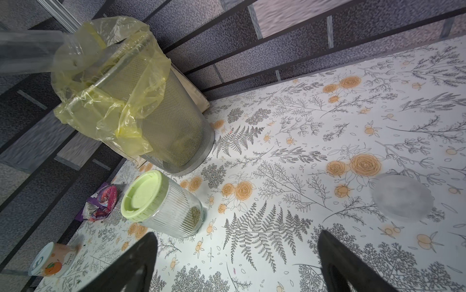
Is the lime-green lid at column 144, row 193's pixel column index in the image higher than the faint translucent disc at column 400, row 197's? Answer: no
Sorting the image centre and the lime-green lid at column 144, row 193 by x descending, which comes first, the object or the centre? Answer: the centre
